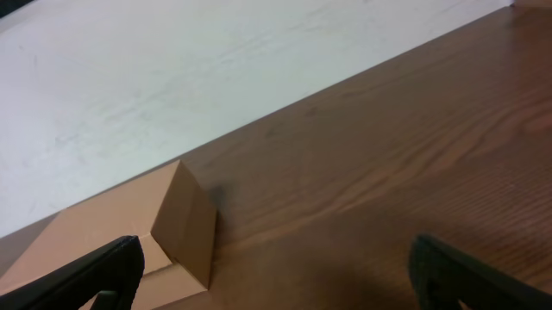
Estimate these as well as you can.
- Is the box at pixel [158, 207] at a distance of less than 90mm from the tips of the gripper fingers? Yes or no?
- No
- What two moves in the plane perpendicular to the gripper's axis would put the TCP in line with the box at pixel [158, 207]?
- Left: 119mm and down: 98mm
